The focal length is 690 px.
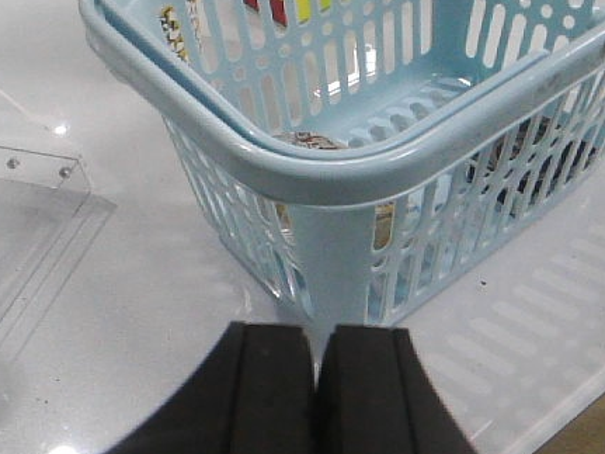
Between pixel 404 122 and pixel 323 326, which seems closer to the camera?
pixel 323 326

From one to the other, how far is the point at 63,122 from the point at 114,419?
28.6cm

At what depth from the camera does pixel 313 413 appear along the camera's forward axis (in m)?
0.093

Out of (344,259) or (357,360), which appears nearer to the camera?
(357,360)

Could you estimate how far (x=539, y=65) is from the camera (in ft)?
0.936

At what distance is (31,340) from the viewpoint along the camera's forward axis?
0.441 m

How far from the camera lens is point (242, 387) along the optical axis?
96 millimetres

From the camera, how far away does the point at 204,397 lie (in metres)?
0.092

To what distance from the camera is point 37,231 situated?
1.652 ft

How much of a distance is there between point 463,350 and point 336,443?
341mm

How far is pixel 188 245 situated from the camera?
1.583ft

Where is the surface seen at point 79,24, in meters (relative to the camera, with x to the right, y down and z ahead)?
(-0.220, -0.199, 0.686)

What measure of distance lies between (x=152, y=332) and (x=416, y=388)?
14.21 inches

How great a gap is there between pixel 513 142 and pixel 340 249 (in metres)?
0.114

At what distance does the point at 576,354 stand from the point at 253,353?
34.5 cm

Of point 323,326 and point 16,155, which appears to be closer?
point 323,326

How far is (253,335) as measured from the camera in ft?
0.364

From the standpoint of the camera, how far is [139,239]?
490 millimetres

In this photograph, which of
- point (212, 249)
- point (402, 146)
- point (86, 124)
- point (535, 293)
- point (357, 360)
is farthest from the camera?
point (86, 124)

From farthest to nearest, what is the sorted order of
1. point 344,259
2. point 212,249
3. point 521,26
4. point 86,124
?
point 86,124
point 521,26
point 212,249
point 344,259

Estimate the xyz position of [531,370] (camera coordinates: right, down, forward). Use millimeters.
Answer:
(132, 83, 397)

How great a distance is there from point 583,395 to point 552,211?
13.9cm

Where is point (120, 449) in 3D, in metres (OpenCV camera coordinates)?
(-0.021, 0.025, 0.079)
